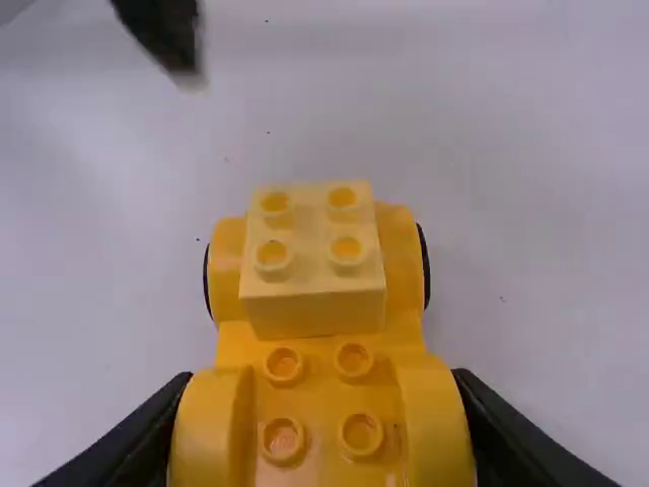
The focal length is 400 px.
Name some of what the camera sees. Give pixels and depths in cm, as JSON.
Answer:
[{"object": "pale yellow block", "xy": [312, 259], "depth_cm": 8.0}]

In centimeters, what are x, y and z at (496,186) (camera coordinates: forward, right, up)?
(15.5, 6.7, 2.4)

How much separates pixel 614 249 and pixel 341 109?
0.437ft

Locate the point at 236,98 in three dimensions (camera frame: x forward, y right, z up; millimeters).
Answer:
(218, -49, 82)

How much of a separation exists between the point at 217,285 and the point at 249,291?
0.74 inches

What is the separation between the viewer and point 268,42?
0.867 feet

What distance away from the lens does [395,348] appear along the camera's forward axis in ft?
0.269

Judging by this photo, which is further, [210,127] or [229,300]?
[210,127]

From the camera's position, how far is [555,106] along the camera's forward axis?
0.614 feet

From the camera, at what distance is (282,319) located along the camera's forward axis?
0.261 ft

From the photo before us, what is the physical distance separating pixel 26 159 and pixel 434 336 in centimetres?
21.3

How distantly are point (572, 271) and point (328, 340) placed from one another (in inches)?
3.60

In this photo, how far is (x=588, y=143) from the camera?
167 millimetres

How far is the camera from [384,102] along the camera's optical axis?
201 millimetres

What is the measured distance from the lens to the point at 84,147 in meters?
0.201

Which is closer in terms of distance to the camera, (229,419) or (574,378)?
(229,419)

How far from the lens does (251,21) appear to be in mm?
291

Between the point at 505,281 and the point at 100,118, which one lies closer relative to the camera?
the point at 505,281
